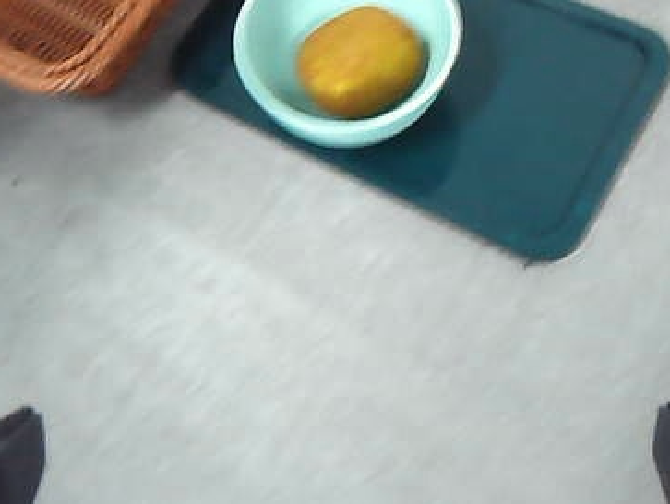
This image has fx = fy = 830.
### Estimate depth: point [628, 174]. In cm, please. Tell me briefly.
Point [628, 174] sits about 45.9 cm away.

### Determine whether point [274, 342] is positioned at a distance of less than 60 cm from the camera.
Yes.

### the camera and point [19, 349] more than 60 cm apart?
No.

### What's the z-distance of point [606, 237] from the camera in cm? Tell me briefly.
About 44.7 cm from the camera.

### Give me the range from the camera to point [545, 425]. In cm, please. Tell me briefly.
About 41.7 cm.

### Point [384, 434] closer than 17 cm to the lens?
No.

